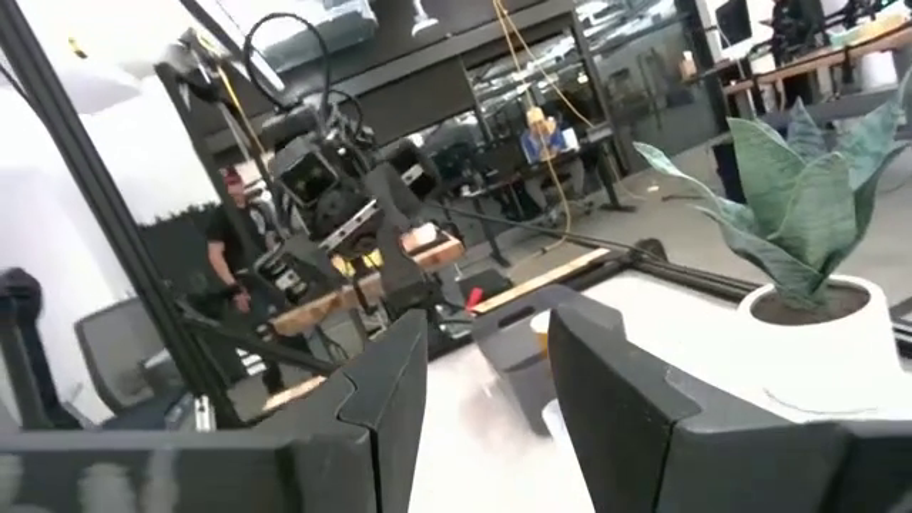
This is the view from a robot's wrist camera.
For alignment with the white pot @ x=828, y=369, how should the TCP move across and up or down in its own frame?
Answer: Right 0.27 meters / down 0.14 meters
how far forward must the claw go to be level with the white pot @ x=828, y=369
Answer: 0.19 meters
